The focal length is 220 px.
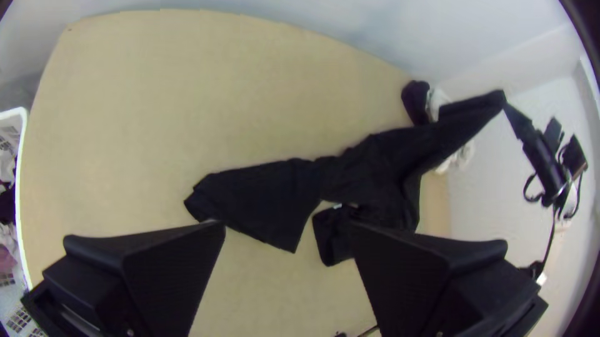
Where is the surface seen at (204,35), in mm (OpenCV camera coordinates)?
(-161, -273, 345)

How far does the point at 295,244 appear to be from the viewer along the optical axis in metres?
0.350

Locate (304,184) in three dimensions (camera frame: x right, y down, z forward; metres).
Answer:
(0.034, 0.021, 0.381)

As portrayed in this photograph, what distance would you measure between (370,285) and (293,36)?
52.0cm

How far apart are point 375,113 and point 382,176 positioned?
0.553 feet

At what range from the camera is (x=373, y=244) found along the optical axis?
0.082m

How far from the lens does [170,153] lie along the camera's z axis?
29.4cm

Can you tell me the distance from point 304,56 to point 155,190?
410mm

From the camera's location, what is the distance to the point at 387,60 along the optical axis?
26.76 inches

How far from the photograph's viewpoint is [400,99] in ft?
1.941

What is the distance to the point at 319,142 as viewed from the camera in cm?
41.4

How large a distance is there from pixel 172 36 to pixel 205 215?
1.129 feet

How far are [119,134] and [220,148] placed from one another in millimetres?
172

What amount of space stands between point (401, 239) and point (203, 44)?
0.435 m

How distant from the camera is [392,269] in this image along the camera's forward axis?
0.216ft

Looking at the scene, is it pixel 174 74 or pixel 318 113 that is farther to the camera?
pixel 318 113

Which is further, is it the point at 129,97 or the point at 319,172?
the point at 319,172

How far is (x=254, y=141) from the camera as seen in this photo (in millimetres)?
356

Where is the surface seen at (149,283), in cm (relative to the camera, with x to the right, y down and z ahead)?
(-4.0, 3.3, 4.8)

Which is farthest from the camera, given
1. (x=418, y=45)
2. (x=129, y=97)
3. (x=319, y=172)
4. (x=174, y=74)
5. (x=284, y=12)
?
(x=418, y=45)

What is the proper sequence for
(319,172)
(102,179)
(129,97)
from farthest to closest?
(319,172) > (129,97) > (102,179)

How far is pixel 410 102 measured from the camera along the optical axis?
1.870 ft

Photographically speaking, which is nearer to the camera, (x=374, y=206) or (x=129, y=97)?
(x=129, y=97)
